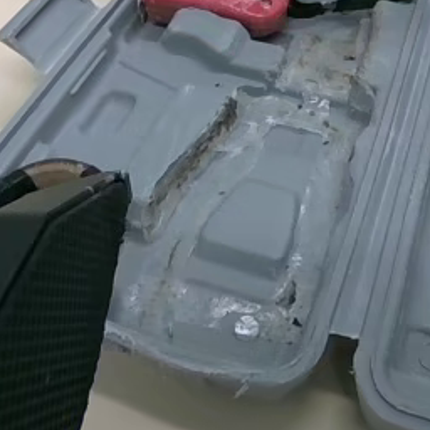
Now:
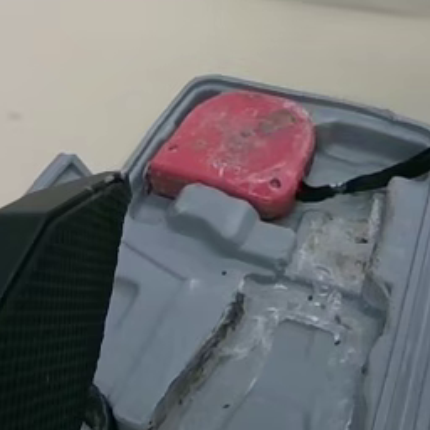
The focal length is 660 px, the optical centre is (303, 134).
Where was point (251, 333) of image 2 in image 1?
[244, 135]
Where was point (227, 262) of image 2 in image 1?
[220, 76]
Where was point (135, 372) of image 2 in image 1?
[135, 162]
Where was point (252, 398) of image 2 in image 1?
[246, 184]
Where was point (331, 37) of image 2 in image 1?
out of view
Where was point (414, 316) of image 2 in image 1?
[397, 114]
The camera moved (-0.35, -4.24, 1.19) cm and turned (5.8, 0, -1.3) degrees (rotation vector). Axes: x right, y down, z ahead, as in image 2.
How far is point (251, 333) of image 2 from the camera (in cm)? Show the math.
In image 1: (244, 135)
Lens distortion: small
Without the rotation = (244, 135) rotated by (-5.8, 0, 1.3) degrees = (243, 201)
Shift in y = 201 - 333 = -132 px
Pixels from centre = 201 - 134 = 67 px
Depth = (focal length · move down - pixels from centre · move ahead) / shift = (660 · (-4.24) - 67 · 1.19) / (-132) = (-2798.4 - 79.73) / (-132) = -2878.13 / (-132) = 21.8 cm
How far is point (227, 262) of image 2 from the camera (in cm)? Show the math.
In image 1: (220, 76)
Lens distortion: small
Without the rotation = (220, 76) rotated by (-5.8, 0, 1.3) degrees = (221, 141)
Shift in y = 141 - 262 = -121 px
Pixels from centre = 141 - 134 = 7 px
Depth = (focal length · move down - pixels from centre · move ahead) / shift = (660 · (-4.24) - 7 · 1.19) / (-121) = (-2798.4 - 8.33) / (-121) = -2806.73 / (-121) = 23.2 cm
